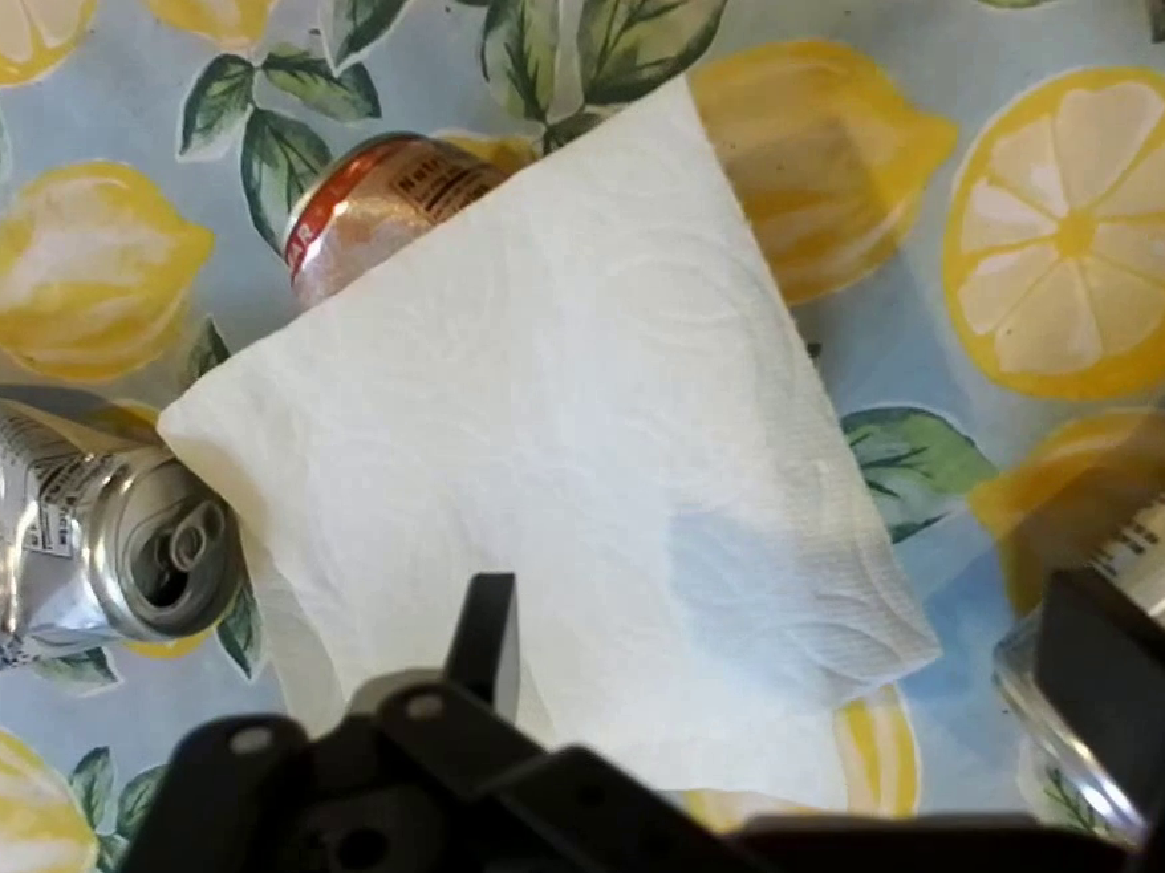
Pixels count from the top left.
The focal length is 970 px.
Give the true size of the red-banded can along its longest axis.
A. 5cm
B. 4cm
A
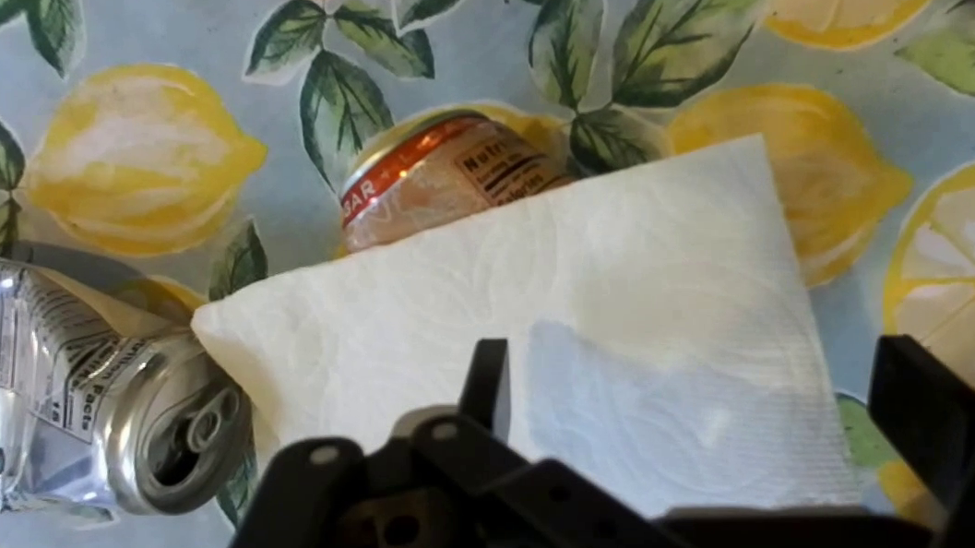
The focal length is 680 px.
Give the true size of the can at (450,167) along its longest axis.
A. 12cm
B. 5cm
B
